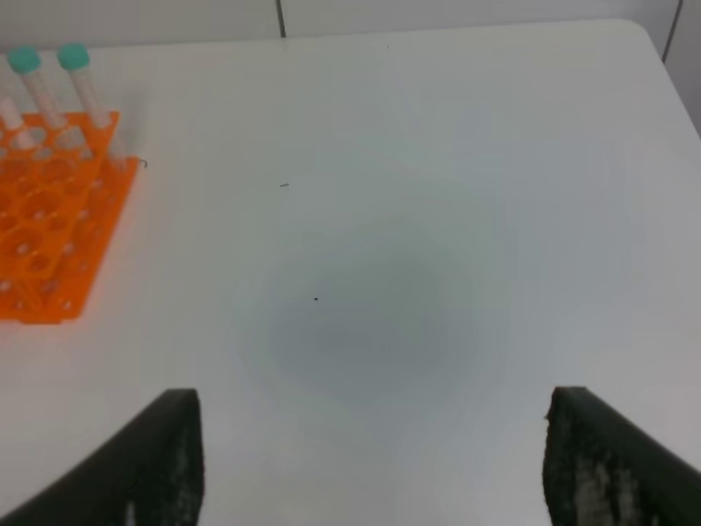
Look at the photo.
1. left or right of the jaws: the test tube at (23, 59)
left
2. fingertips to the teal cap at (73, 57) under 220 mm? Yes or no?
no
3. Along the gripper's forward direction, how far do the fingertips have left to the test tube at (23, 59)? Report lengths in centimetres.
39 cm
